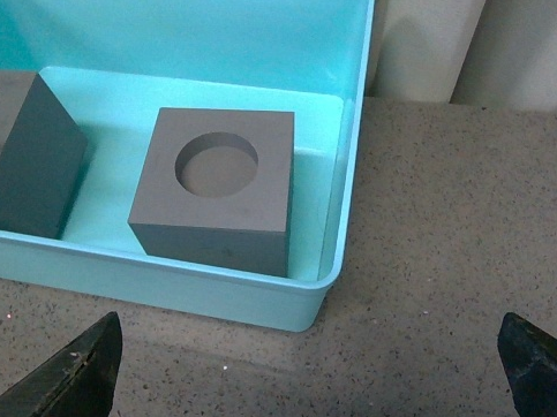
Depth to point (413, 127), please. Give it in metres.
0.399 metres.
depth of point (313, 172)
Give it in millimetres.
374 millimetres.
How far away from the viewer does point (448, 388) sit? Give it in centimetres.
28.3 centimetres.
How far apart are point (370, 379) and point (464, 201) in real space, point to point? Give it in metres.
0.158 metres.
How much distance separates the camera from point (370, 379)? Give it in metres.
0.286 metres.
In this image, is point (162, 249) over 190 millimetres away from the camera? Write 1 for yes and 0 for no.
1
